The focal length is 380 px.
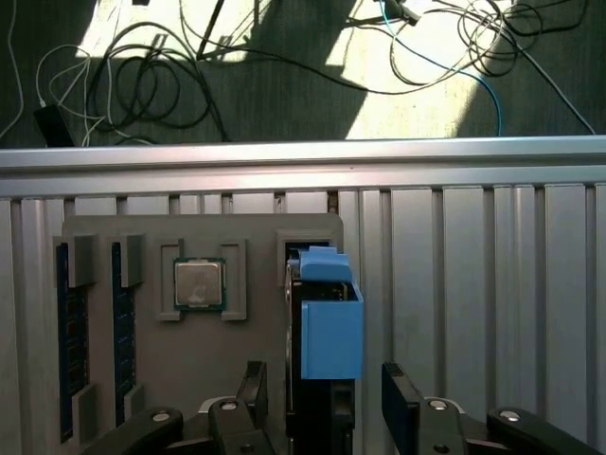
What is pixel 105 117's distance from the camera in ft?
3.646

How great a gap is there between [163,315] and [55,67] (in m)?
1.199

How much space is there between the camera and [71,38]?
1.109 m

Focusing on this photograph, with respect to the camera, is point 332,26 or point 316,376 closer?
point 316,376

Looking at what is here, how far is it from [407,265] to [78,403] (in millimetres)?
253

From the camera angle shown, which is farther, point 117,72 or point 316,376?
point 117,72

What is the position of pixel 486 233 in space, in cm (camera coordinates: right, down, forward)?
(14.1, 0.1, 28.6)

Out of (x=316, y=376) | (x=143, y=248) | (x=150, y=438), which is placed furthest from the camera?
(x=143, y=248)

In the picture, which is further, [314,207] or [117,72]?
[117,72]

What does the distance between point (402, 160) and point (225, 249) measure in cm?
14.8

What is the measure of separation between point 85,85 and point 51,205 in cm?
103.9

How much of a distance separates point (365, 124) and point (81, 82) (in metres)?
0.861

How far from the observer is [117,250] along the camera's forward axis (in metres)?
0.252

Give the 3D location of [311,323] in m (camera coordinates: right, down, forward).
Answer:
(0.003, 0.030, 0.124)

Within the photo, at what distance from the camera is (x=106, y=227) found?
0.273 meters

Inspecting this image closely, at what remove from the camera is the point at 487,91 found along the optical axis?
1.119 meters

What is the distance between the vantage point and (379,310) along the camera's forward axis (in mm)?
286

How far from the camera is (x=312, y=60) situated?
110.9 centimetres

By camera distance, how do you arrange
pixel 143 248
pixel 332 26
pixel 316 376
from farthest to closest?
pixel 332 26 > pixel 143 248 > pixel 316 376

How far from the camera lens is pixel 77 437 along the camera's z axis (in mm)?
254

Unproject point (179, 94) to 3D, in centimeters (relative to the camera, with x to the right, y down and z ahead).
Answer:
(-36.8, -41.2, 111.0)

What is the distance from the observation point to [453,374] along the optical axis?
0.943 feet

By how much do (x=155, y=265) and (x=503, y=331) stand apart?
26.6 cm
